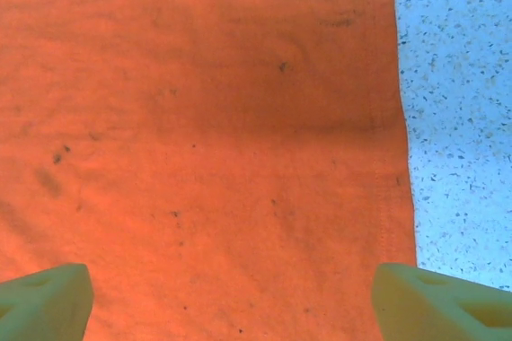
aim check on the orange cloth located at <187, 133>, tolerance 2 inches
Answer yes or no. yes
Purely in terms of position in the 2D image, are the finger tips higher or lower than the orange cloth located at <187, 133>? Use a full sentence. In the 2D image, the finger tips appear lower than the orange cloth located at <187, 133>.
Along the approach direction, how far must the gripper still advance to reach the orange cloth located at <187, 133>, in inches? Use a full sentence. The axial distance from the jaws to the orange cloth located at <187, 133> is 6.0 inches.
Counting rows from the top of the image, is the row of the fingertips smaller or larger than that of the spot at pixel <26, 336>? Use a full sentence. The row number is smaller for the fingertips.
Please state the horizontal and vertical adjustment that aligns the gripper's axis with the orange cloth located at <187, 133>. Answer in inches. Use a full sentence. The gripper should go 1.1 inches to the left and 0.9 inches down.
